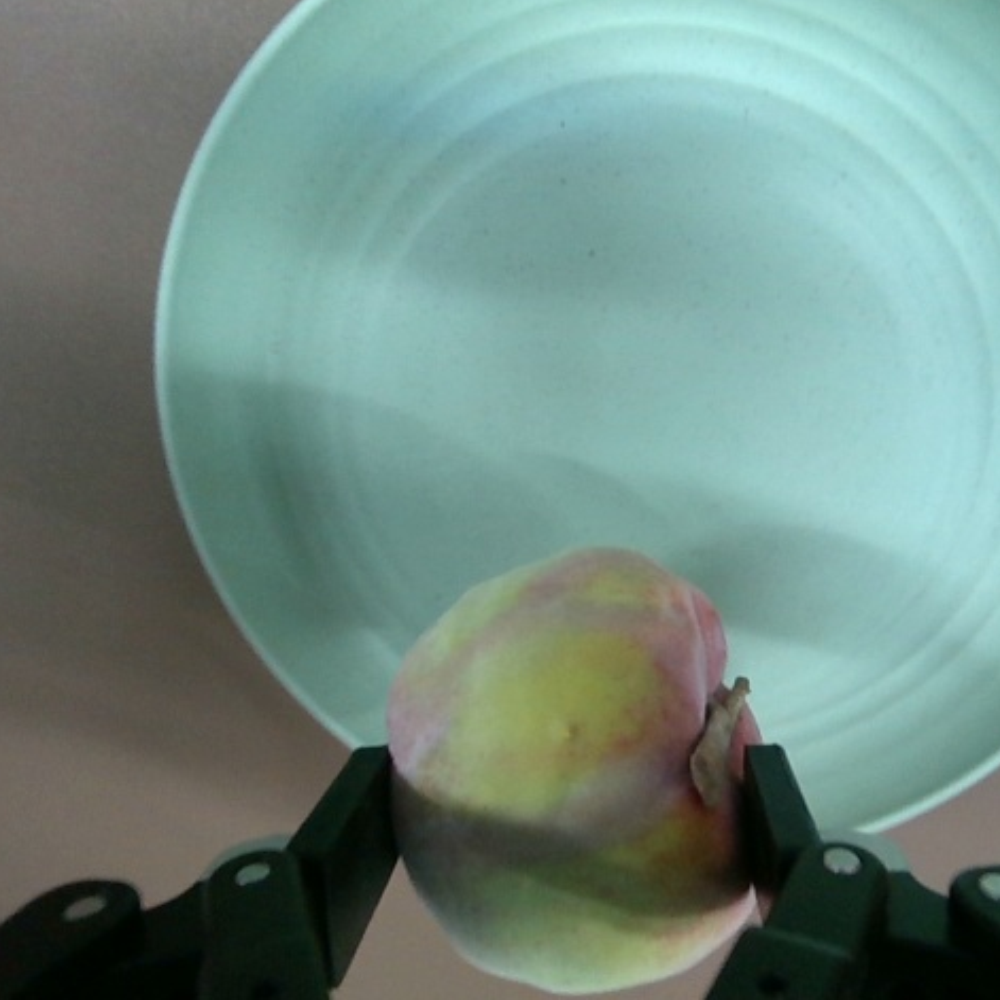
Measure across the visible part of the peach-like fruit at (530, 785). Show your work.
True size ≈ 6.6 cm
Opposite edges: (393, 819), (756, 732)
Size in the image = √((756 - 393)² + (819 - 732)²) = 373 px
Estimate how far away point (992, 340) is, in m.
0.172
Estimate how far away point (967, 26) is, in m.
0.147
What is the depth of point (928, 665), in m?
0.197
